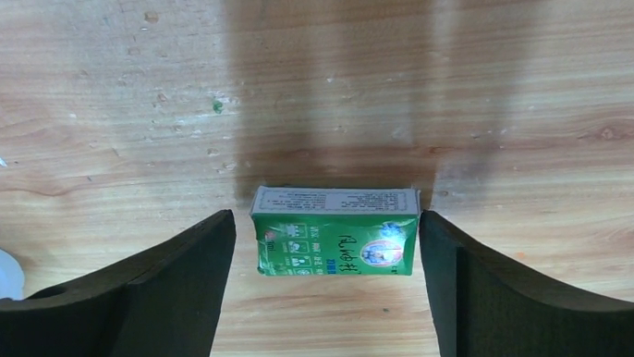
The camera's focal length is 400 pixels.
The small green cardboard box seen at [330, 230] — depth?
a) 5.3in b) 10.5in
a)
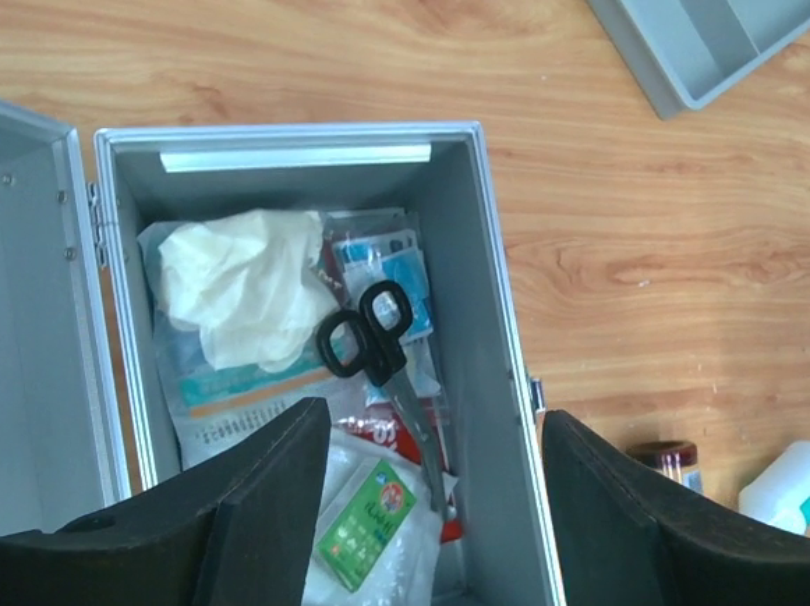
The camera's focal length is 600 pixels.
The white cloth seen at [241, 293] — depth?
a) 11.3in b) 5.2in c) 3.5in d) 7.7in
a)
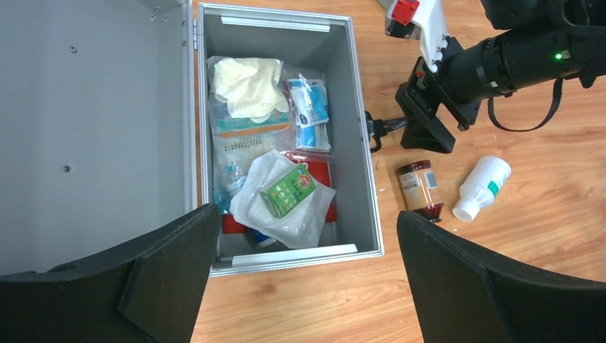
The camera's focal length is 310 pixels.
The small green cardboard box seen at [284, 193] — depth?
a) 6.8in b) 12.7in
b)
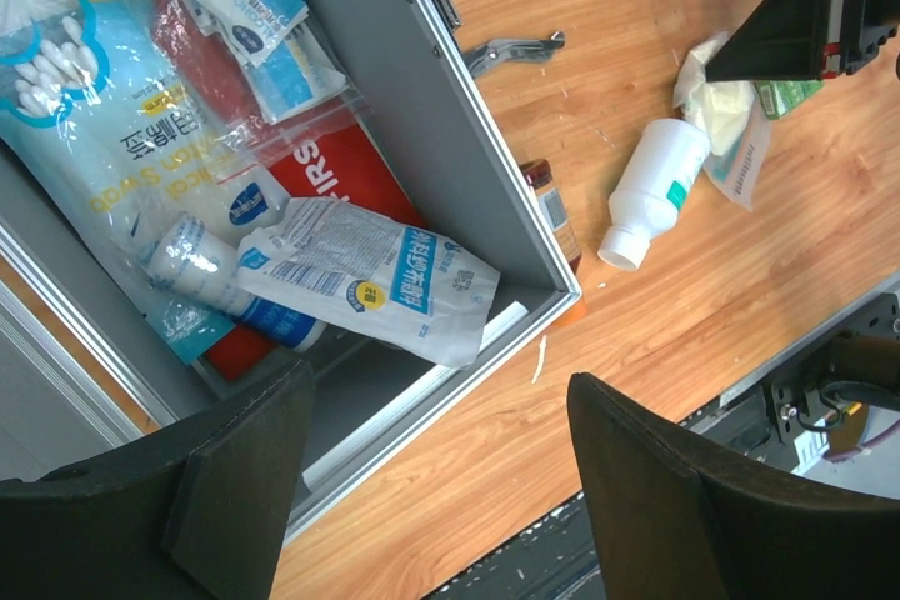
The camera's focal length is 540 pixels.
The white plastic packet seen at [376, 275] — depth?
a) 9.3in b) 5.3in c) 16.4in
a)
